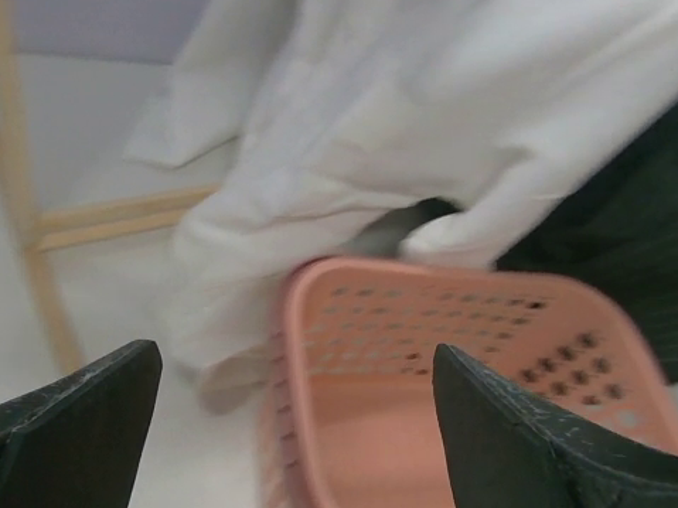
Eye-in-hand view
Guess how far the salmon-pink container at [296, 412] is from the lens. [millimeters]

Approximately 288 mm

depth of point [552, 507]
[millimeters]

Approximately 81 mm

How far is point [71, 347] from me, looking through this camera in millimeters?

Approximately 421 mm

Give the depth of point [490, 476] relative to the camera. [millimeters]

Approximately 106 mm

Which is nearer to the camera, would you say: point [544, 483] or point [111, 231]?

Point [544, 483]

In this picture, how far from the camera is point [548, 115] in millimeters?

Approximately 324 mm

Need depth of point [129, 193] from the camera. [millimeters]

Approximately 546 mm

